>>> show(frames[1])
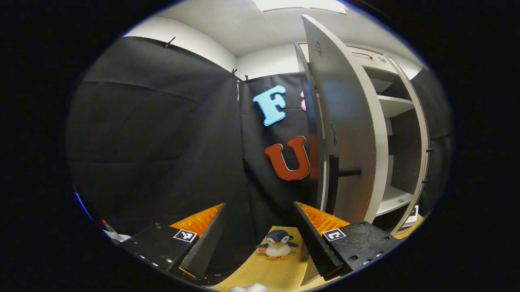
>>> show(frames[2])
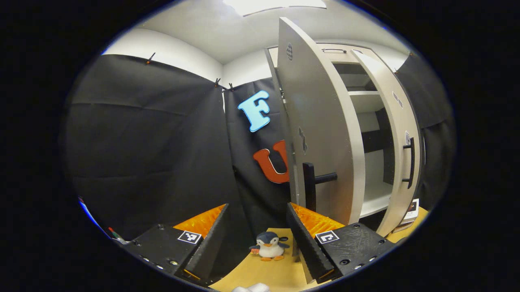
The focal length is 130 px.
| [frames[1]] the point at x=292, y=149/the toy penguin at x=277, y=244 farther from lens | point at x=292, y=149 |
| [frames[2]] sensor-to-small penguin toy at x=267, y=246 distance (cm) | 47.3 |
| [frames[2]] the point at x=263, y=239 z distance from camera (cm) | 48.6 |
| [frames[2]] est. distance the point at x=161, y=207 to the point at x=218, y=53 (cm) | 201.3 |
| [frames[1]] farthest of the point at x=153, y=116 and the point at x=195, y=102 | point at x=195, y=102 |
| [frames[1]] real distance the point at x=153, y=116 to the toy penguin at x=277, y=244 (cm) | 89.0 |
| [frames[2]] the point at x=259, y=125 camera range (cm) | 102.8 |
